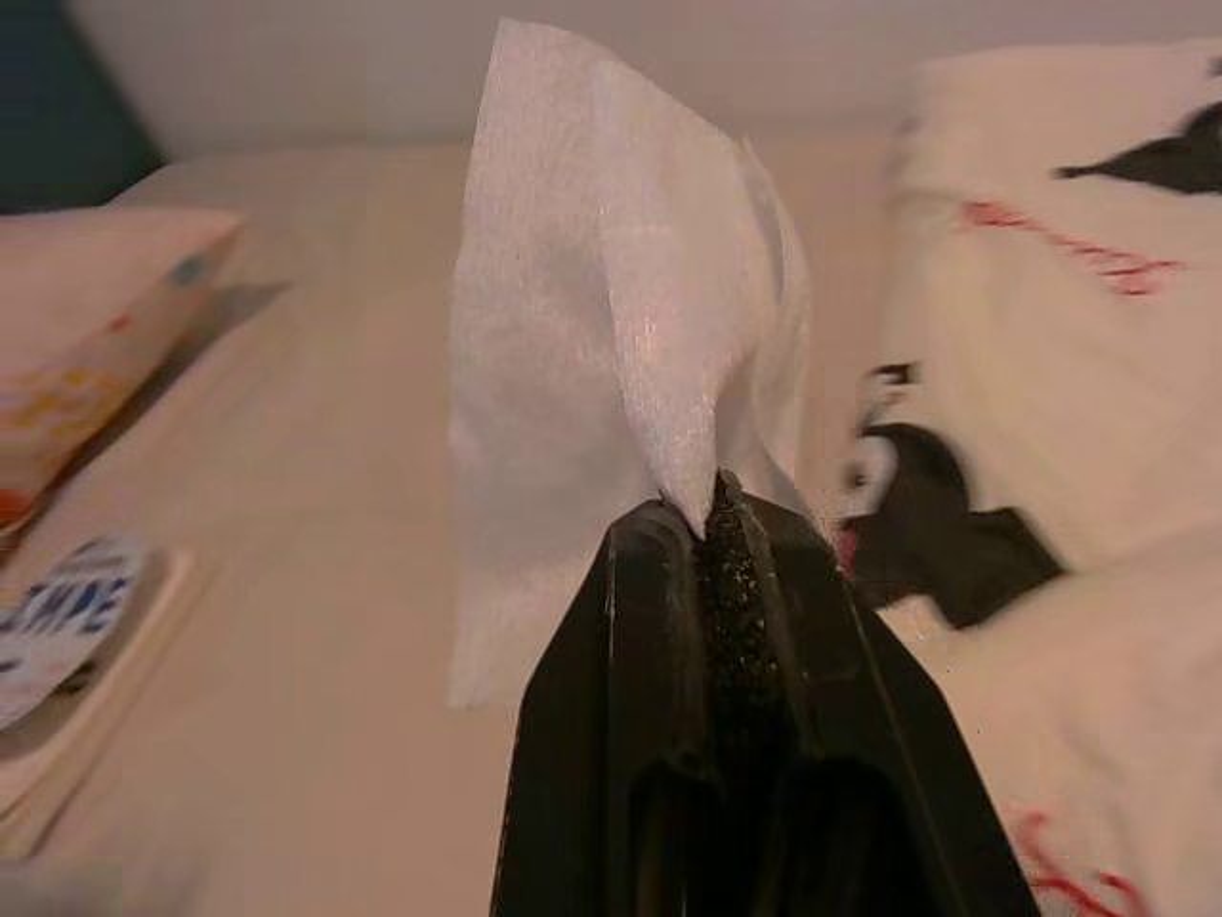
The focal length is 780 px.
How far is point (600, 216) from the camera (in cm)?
10.6
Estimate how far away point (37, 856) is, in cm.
42.9
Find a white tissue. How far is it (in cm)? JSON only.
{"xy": [634, 291], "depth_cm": 10.0}
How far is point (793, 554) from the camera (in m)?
0.075
